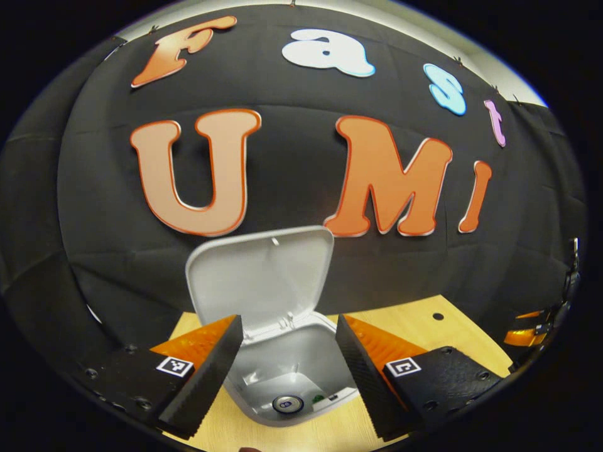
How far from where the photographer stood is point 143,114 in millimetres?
280

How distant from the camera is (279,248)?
0.244 metres

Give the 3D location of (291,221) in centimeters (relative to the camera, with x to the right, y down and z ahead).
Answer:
(-2.3, -1.1, 45.6)

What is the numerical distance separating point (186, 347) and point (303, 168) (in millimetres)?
399

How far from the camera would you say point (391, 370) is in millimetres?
60

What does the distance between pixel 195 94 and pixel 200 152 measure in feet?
0.525

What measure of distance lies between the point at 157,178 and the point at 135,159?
93 mm

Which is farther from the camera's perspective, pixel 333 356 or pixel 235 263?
pixel 333 356

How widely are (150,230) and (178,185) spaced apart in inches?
6.49

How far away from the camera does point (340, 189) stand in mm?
442

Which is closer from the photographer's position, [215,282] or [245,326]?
[215,282]

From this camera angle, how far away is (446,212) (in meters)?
0.550

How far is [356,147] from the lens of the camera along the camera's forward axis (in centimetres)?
40.9

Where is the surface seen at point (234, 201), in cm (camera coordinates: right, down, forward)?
(-14.0, -5.9, 40.6)

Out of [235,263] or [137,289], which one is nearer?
[235,263]

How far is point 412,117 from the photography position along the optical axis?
418 millimetres

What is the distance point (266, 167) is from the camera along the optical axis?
39.2 cm

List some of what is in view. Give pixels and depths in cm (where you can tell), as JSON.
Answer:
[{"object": "pop can", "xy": [287, 403]}, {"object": "bench", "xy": [419, 326], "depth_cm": 61.9}, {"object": "garbage bin", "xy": [318, 358], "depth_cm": 36.8}]
